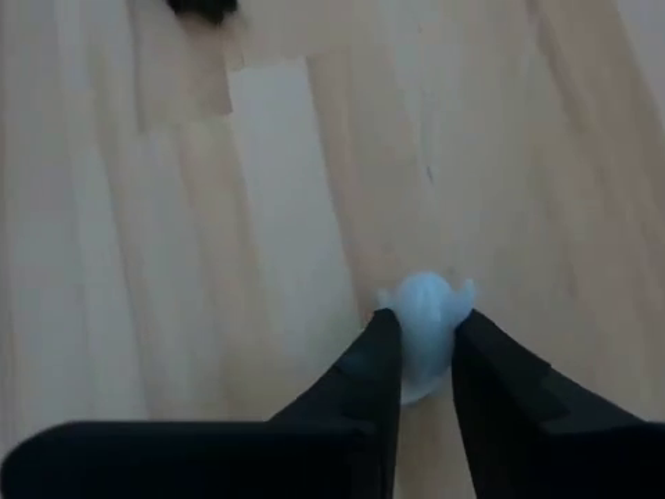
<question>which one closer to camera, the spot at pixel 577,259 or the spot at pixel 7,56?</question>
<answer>The spot at pixel 577,259</answer>
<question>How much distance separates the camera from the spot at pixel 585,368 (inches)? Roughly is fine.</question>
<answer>4 inches</answer>
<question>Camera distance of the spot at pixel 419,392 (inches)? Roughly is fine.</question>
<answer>4 inches</answer>
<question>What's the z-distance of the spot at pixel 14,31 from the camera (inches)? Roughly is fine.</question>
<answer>6 inches</answer>
